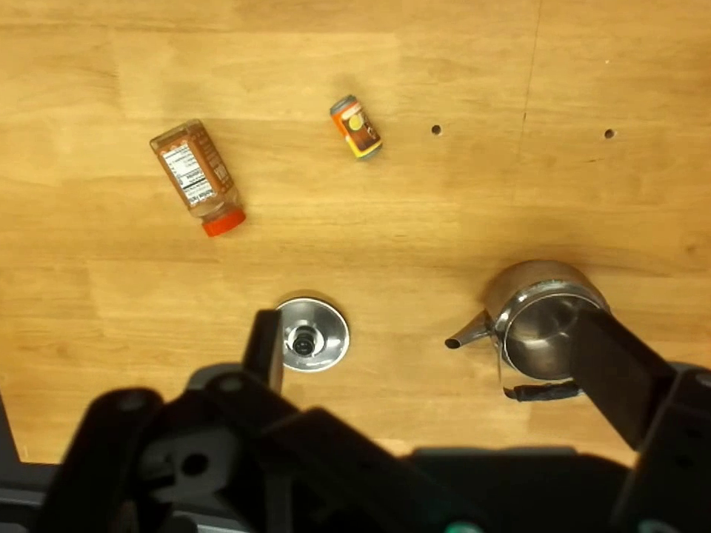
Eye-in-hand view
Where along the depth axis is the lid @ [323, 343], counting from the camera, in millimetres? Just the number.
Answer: 603
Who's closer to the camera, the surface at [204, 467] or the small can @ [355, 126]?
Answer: surface at [204, 467]
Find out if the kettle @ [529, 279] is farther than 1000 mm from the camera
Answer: no
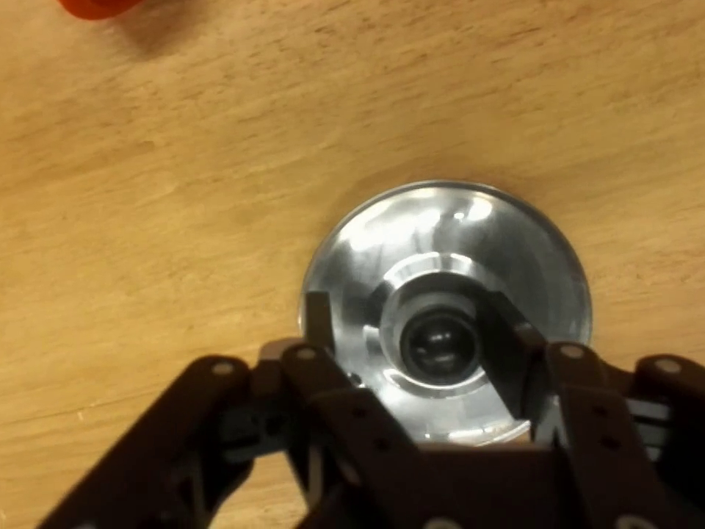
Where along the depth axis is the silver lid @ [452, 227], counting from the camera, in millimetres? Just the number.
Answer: 175
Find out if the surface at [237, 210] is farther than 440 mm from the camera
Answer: no
